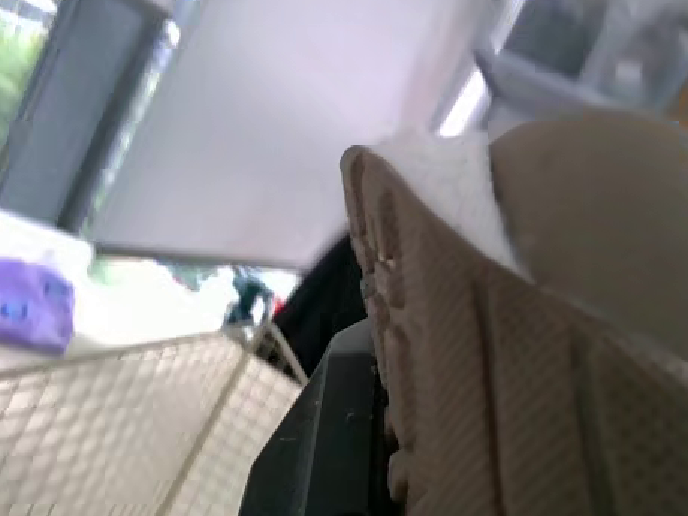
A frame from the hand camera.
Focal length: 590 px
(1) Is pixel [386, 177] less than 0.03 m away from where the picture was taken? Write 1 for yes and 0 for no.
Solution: 0
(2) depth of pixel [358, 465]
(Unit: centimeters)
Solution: 6.6 cm
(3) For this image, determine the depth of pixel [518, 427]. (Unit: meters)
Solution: 0.058 m
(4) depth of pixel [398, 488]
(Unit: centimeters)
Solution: 6.7 cm
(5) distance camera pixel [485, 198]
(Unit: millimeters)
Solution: 68 mm
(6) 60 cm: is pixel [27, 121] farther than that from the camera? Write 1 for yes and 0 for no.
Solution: 1
